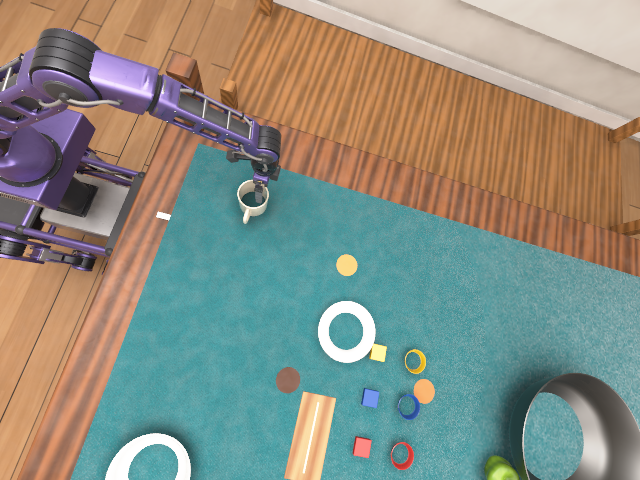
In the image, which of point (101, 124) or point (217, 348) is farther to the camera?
point (101, 124)

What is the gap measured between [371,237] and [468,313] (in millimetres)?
414

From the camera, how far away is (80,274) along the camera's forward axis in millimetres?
1571

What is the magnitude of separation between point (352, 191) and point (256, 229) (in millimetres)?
349

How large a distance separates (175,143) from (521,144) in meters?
1.616

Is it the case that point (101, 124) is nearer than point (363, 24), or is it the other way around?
point (101, 124)

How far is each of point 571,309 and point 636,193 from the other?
6.736 ft

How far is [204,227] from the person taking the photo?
96.7 cm

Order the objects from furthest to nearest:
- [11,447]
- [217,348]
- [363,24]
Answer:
[363,24] → [11,447] → [217,348]

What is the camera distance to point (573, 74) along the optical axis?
2.147 m

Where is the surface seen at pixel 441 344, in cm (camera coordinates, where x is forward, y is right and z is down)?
(102.8, 39.1, 33.6)

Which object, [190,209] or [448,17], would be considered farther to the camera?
[448,17]

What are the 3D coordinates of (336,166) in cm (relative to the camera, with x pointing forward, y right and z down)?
(111.2, 5.7, -25.6)

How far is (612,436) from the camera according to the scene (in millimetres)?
1013

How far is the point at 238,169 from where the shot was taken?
1.030 meters

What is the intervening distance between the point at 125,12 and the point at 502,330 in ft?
8.570

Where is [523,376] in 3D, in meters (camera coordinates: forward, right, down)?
(1.059, 0.674, 0.452)

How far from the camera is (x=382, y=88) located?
5.040 feet

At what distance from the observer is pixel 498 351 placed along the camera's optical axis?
1062mm

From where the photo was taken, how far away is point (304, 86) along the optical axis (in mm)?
1453

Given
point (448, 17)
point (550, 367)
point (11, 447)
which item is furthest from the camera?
point (448, 17)

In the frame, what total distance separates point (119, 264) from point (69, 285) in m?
0.926

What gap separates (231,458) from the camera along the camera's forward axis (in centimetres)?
84.4
